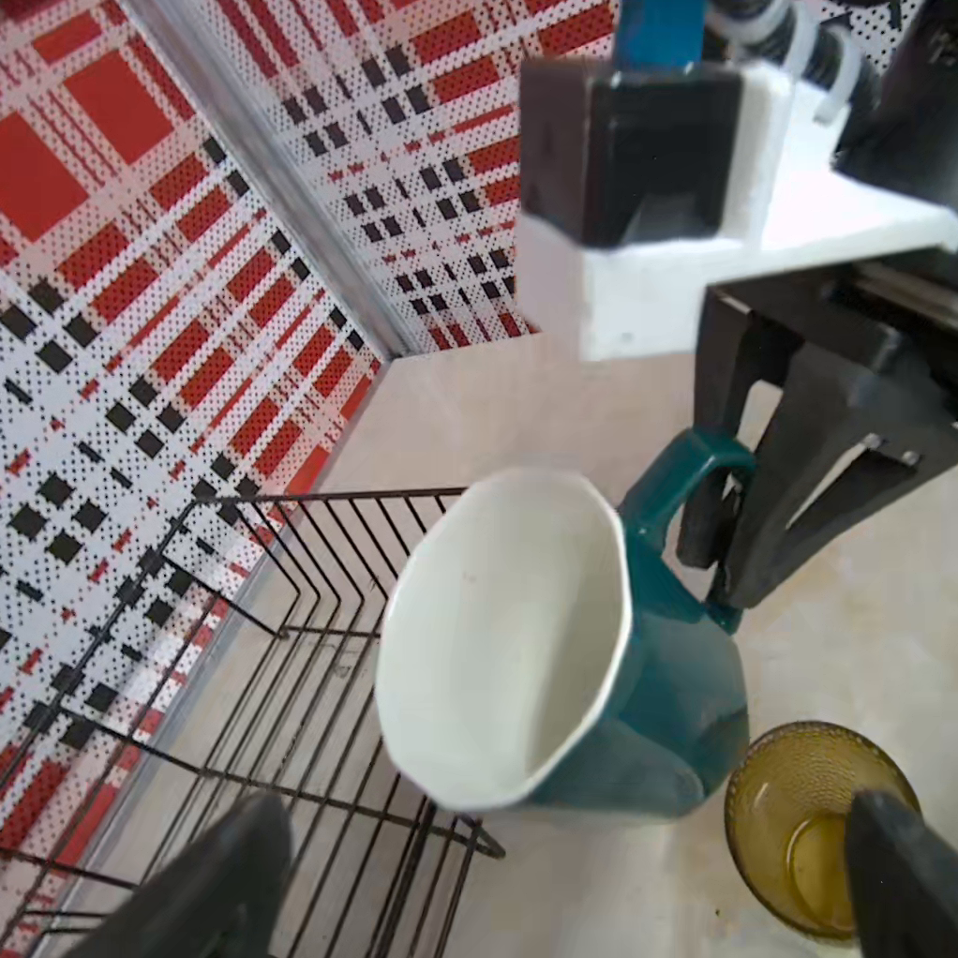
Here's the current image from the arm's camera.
Operator: Work out how far the gripper fingertips are from the mug near (547, 659).
A: 0.92 m
B: 0.12 m
C: 0.23 m
D: 0.46 m
Robot: B
